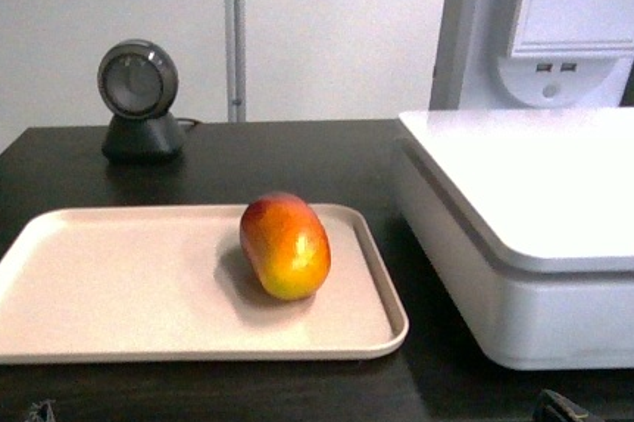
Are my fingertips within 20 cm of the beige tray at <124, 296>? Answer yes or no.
No.
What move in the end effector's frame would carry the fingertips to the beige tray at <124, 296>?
Left 9.4 cm, down 16.9 cm and forward 30.5 cm.
